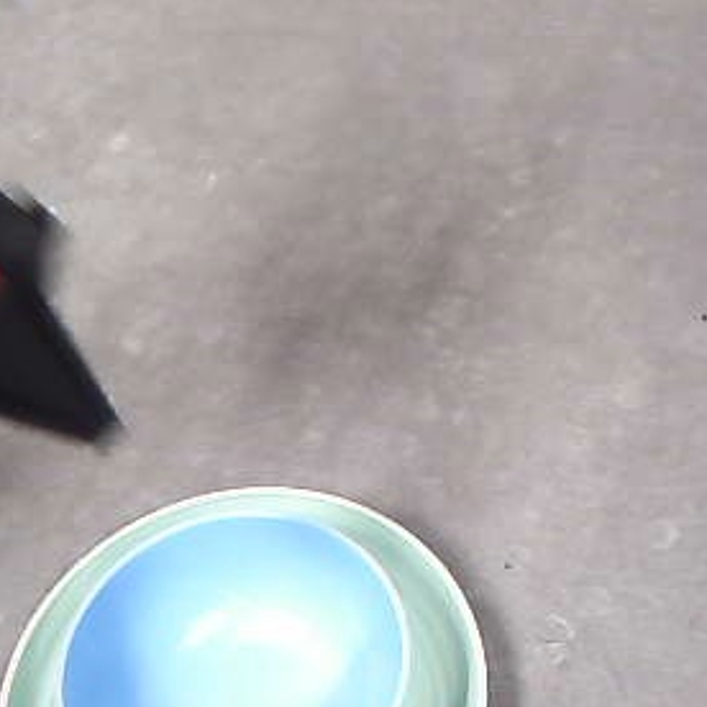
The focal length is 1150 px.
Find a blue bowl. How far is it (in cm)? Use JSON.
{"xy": [234, 680], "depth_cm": 48.9}
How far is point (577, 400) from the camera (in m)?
0.536
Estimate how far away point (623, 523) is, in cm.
49.3
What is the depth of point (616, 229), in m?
0.593
